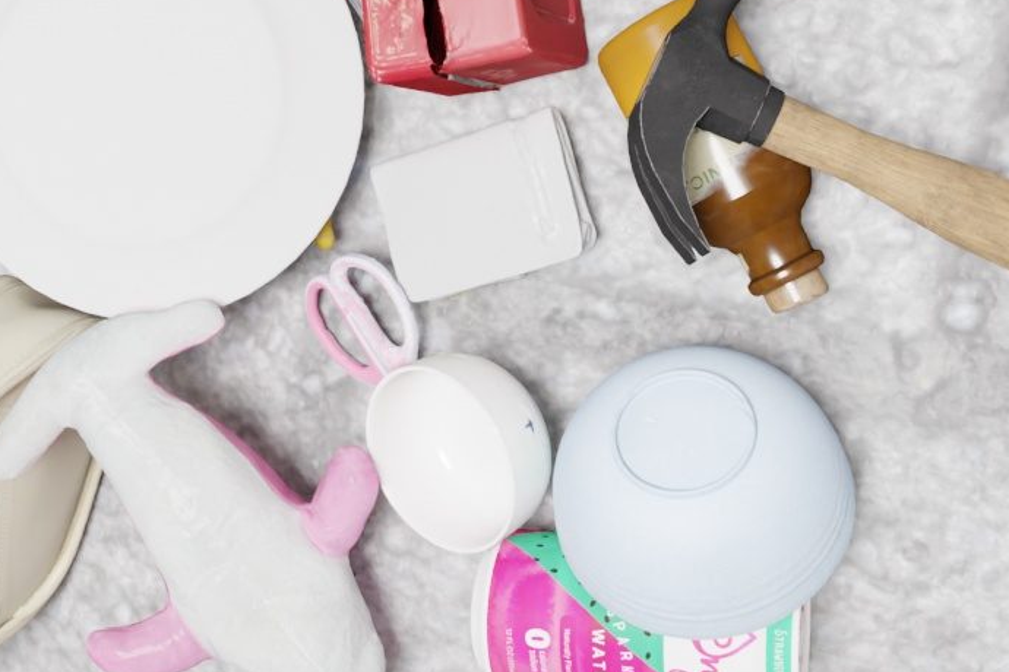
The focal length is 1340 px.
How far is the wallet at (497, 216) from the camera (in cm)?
72.3
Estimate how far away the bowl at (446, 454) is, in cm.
70.9
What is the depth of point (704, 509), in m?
0.610
